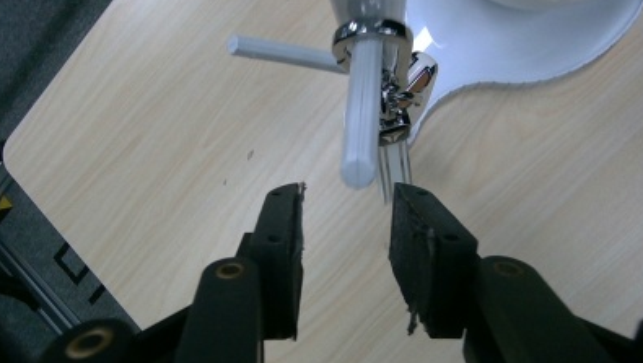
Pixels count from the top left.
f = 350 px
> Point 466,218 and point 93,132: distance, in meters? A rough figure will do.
Approximately 0.34 m
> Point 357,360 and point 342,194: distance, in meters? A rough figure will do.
Approximately 0.14 m
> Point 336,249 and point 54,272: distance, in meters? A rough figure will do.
Approximately 1.17 m
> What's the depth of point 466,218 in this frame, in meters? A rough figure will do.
Approximately 0.27 m
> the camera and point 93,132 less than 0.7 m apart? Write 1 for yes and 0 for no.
1
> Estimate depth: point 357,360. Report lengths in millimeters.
Approximately 285 mm
